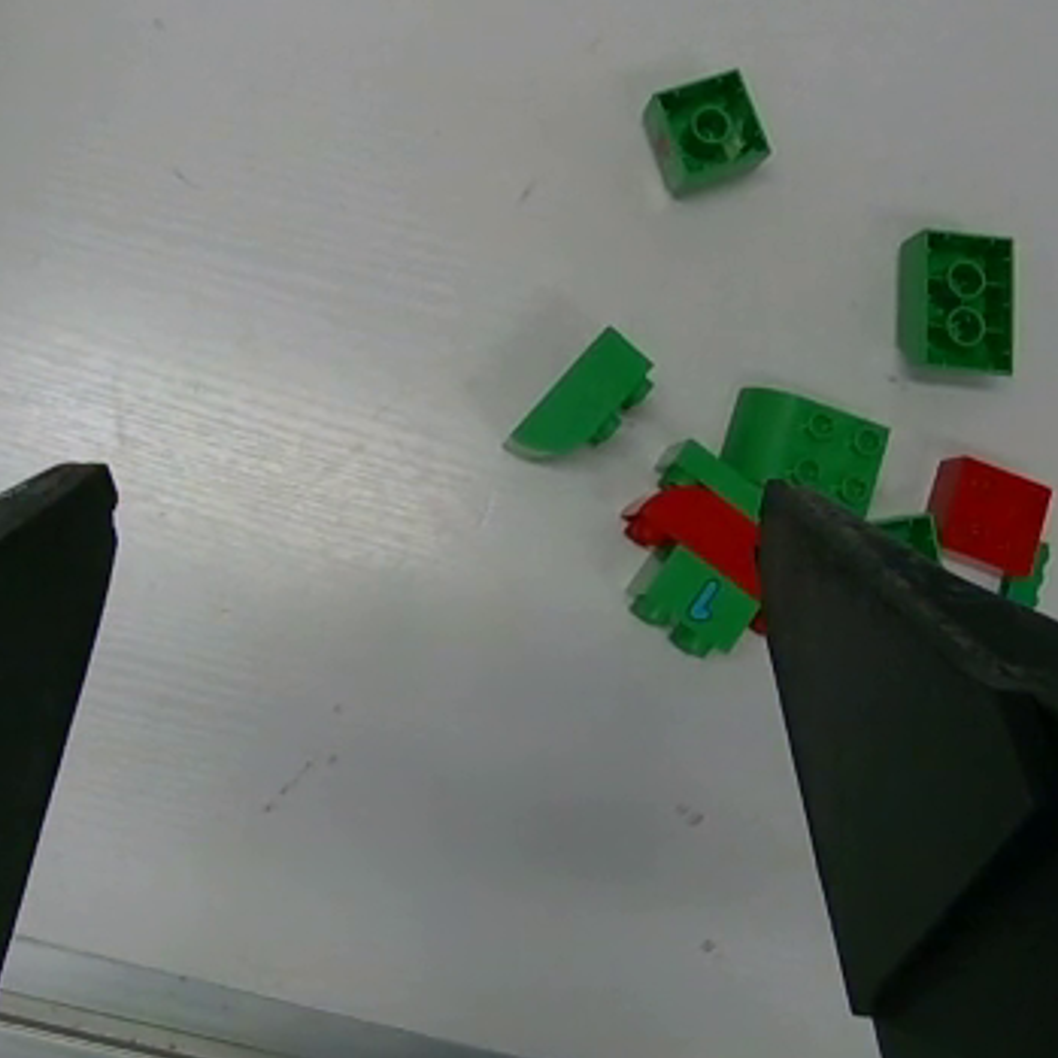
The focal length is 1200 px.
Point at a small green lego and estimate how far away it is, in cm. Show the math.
Pixel: (607, 380)
Endpoints: (540, 456), (635, 350)
Size in pixels = sqrt((635 - 540)^2 + (456 - 350)^2) = 142 px
Actual size: about 4.4 cm
Distance = focal length * actual size / size in pixels = 1200 * 4.4 / 142 = 37.2 cm
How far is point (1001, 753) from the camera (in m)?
0.080
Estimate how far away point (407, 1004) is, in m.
0.365
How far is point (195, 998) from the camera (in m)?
0.362
